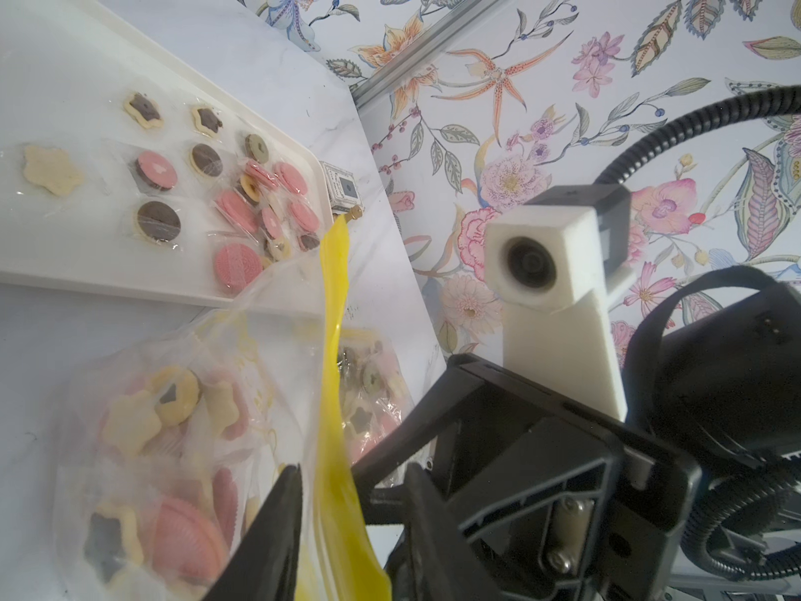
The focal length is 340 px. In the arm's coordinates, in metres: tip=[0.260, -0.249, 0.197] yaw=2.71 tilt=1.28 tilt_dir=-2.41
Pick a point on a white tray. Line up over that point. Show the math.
White tray: pixel (54, 65)
Going straight down, the gripper lands at: (350, 484)
Gap right in the picture: about -0.127 m
Gap up in the picture: about 0.249 m
Picture right, in the arm's axes = (cos(yaw), sin(yaw)) = (cos(2.71), sin(2.71)) = (-0.908, 0.418)
Picture up, in the arm's axes = (-sin(yaw), cos(yaw)) = (-0.418, -0.908)
Move = gap right * picture right + gap up * picture up = -0.127 * (-0.908, 0.418) + 0.249 * (-0.418, -0.908) = (0.011, -0.279) m
Goal = tip + move = (0.260, -0.249) + (0.011, -0.279) = (0.271, -0.528) m
Length of the move = sqrt(0.011^2 + (-0.279)^2) = 0.279 m
Lined up before moving (within 0.02 m)? 0.279 >= 0.02, so no
